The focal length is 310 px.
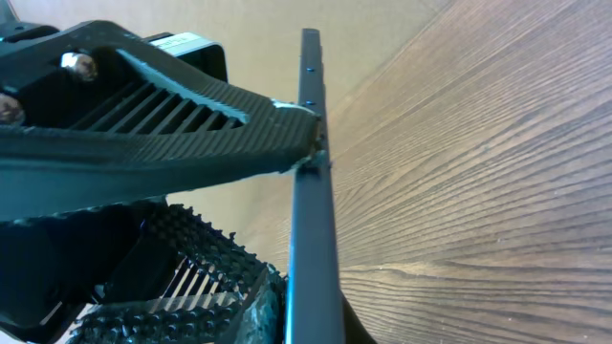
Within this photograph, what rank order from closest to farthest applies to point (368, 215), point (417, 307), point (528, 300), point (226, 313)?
point (226, 313)
point (528, 300)
point (417, 307)
point (368, 215)

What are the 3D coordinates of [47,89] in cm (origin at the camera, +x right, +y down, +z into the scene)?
(-5.4, -1.7, 6.4)

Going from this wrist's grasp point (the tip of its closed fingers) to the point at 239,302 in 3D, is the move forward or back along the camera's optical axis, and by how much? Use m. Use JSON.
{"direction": "forward", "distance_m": 0.020}

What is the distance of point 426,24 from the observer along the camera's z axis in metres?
0.479

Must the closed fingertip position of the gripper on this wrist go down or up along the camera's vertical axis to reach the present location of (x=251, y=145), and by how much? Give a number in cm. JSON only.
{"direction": "up", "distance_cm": 3.9}

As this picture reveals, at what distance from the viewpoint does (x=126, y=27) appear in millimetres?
660

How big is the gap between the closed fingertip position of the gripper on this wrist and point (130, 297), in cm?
7.0

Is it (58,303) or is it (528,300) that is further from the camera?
(528,300)

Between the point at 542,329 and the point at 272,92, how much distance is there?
638mm

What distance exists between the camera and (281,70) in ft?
2.156

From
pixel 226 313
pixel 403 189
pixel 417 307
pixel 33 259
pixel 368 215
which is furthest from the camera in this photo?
pixel 368 215

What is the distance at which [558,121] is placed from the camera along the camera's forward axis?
0.233 metres

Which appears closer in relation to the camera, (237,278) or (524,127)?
(237,278)

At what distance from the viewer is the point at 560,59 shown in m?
0.252

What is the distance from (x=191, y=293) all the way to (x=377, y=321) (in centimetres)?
25.0

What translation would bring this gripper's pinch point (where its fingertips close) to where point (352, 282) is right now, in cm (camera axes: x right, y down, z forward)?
(6.0, 10.2, 28.3)

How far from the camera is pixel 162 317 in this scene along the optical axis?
109 millimetres

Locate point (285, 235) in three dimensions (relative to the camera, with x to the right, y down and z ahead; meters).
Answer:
(-0.037, 0.136, 0.648)

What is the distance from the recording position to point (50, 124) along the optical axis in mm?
65

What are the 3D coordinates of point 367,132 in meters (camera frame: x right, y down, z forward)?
(0.105, -0.062, 0.507)

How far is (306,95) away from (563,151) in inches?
9.07

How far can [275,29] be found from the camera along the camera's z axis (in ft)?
1.882

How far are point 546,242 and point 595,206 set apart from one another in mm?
35

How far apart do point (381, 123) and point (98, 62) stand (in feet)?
1.449

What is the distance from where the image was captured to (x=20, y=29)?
81mm

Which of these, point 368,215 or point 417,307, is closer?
point 417,307

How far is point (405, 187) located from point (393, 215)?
0.036 meters
